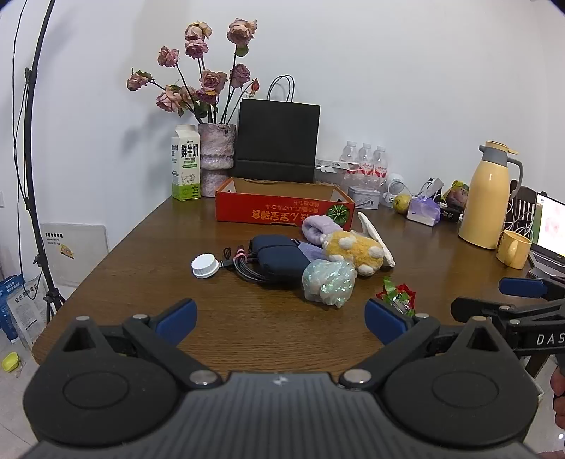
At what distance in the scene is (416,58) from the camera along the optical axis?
2.605ft

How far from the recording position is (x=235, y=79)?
0.643 meters

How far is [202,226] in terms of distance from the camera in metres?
0.571

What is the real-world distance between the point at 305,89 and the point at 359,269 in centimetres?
71.4

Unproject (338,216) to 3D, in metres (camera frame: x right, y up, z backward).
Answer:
(0.135, 0.044, -0.606)

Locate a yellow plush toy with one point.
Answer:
(355, 251)

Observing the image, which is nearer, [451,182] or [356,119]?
[356,119]

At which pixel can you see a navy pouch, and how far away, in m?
[279, 256], 0.370 m

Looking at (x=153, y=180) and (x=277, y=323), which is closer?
(x=277, y=323)

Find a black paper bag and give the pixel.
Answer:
(277, 141)

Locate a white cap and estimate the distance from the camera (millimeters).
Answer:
[204, 266], 364 millimeters

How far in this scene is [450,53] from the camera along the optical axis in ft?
2.559

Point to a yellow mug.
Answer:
(514,249)

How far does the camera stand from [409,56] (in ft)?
2.593

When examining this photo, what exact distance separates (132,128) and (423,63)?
118.9 centimetres

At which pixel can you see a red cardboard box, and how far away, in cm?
(283, 208), 59.6 cm

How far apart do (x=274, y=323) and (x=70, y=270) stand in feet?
3.948

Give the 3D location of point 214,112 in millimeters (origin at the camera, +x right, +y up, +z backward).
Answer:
(-199, 370, -717)

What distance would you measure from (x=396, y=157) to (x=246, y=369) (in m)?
0.974

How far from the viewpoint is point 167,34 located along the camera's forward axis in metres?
0.690

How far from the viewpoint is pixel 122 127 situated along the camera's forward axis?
800 mm

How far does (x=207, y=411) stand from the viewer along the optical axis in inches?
1.80

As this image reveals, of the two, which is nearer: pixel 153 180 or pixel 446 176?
pixel 153 180
